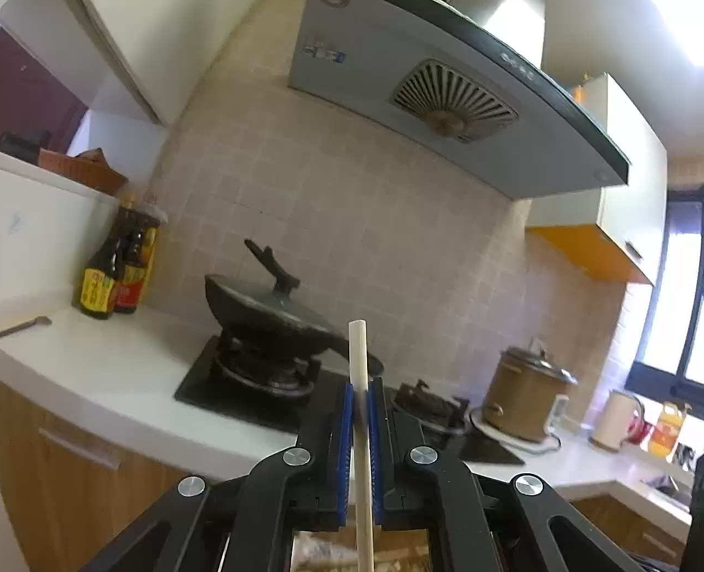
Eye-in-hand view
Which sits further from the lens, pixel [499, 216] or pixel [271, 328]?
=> pixel [499, 216]
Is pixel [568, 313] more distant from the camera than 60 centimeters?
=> yes
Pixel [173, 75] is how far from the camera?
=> 64.7 centimeters
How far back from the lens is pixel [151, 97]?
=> 60.6 centimeters
